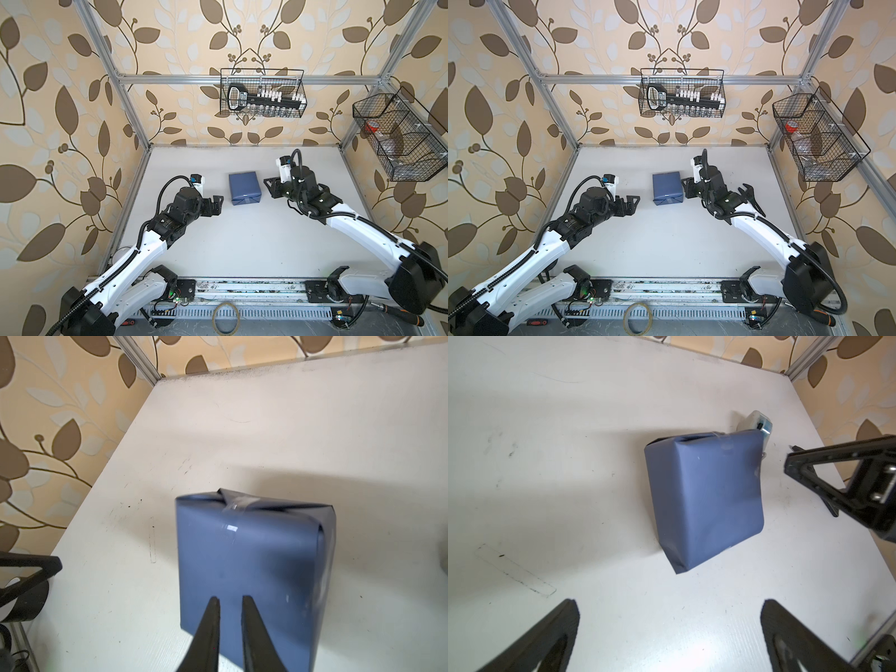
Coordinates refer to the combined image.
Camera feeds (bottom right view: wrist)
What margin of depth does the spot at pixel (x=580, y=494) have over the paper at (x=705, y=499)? The gap is 0.057 m.
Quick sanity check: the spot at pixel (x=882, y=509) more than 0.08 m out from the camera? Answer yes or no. yes
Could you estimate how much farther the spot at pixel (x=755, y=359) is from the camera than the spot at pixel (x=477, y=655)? The spot at pixel (x=755, y=359) is 0.429 m farther back.
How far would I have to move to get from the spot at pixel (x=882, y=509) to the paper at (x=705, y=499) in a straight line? roughly 0.139 m
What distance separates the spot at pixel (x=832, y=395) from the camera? The camera is 0.619 m from the spot at pixel (x=832, y=395).
